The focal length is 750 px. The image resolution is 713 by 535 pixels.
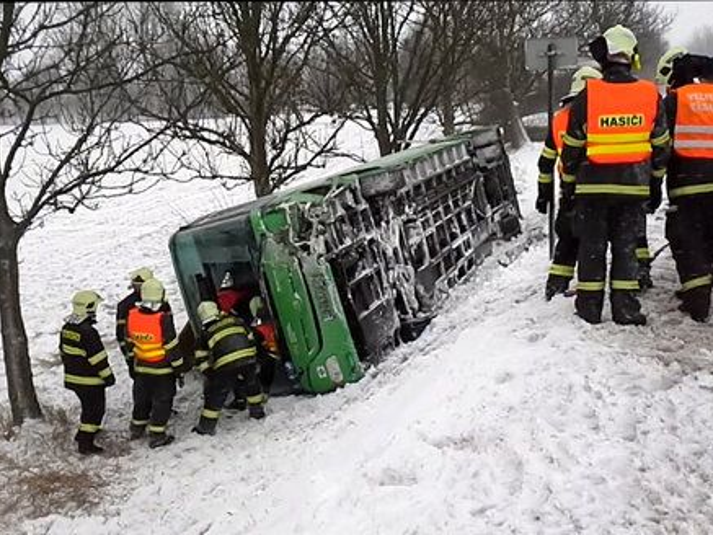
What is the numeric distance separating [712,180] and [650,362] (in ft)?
4.98

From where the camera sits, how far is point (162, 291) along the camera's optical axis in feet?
20.0

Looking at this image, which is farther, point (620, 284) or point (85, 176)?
point (85, 176)

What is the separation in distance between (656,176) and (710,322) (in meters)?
1.05

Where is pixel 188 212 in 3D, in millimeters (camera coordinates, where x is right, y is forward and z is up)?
(-4300, 19358, 1402)

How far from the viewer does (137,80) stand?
5036mm

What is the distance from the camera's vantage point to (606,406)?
395 centimetres

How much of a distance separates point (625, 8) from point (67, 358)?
24.2 m

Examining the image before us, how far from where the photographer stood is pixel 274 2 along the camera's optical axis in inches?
190

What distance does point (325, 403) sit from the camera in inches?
229

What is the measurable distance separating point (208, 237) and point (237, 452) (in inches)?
79.0

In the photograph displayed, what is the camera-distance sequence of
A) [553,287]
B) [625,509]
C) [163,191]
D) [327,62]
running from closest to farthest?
[625,509]
[553,287]
[327,62]
[163,191]

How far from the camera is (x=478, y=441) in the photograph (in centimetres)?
386

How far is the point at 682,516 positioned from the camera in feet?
10.6

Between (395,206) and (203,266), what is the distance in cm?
184

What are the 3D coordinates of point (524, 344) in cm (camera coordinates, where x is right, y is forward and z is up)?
(109, 482, -50)

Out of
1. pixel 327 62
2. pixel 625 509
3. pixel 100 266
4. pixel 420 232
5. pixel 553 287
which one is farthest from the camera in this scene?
pixel 100 266

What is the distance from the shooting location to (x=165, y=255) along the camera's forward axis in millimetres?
14593

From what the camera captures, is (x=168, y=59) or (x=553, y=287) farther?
(x=553, y=287)

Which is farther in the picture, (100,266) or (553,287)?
(100,266)

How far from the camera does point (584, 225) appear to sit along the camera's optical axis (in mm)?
4900

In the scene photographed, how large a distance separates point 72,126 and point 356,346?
282cm

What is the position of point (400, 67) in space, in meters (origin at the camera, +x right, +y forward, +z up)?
(0.63, 10.63, 2.85)
